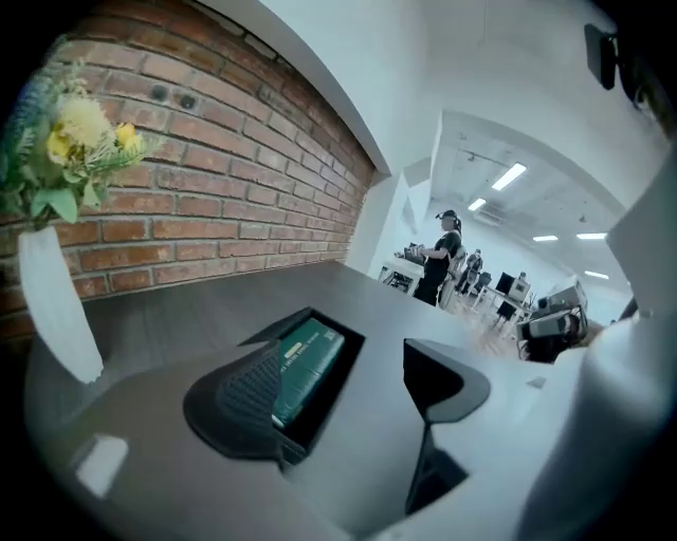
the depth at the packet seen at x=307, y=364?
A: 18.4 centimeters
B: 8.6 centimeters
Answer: A
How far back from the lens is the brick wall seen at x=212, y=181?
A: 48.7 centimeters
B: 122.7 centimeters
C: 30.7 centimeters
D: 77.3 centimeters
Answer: C
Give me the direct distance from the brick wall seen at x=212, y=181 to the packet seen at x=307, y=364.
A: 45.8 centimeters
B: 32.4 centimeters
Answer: A
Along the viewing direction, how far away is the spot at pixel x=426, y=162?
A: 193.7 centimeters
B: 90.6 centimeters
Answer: B
